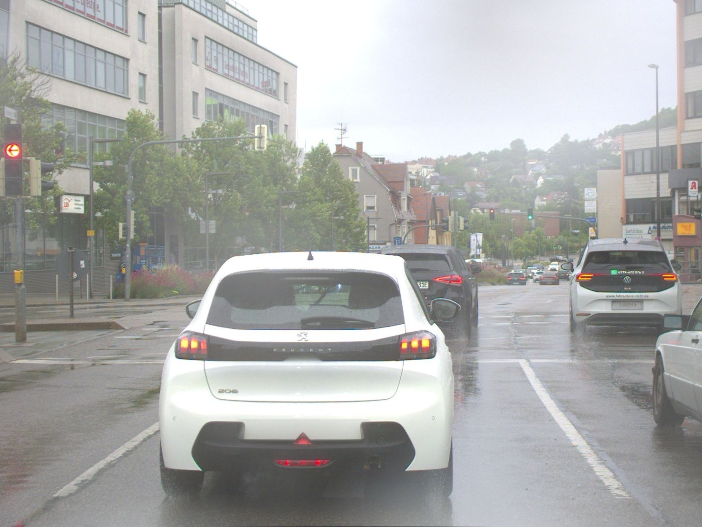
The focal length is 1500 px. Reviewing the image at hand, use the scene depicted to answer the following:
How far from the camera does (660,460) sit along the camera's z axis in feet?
34.4

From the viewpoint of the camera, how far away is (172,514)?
321 inches

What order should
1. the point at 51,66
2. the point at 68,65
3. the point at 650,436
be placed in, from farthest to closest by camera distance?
the point at 68,65 → the point at 51,66 → the point at 650,436

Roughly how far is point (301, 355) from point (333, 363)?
0.25 meters

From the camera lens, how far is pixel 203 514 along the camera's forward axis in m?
8.07

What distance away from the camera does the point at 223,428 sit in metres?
7.90

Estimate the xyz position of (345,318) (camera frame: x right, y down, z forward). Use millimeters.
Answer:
(-29, 292, 8009)

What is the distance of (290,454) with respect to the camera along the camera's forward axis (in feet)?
25.9

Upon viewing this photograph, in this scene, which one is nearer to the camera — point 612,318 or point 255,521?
point 255,521

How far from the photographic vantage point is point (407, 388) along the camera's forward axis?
8.03 meters

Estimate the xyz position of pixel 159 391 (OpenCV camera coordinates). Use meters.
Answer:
(-1.03, 0.69, 8.13)

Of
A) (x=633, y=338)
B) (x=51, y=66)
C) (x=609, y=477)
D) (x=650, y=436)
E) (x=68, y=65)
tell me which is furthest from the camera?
(x=68, y=65)

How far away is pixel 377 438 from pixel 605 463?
2.87 m

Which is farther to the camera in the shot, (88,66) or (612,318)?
(88,66)

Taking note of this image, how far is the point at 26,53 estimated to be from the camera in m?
68.7

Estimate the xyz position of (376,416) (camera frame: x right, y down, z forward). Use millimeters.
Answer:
(135, 803, 7931)

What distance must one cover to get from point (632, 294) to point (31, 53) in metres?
50.9

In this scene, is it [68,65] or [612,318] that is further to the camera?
[68,65]

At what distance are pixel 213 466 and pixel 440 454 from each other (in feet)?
3.97

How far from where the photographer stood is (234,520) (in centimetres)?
793

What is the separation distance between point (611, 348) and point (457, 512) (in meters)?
15.1

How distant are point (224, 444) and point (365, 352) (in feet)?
2.90

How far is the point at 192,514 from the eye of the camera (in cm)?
807
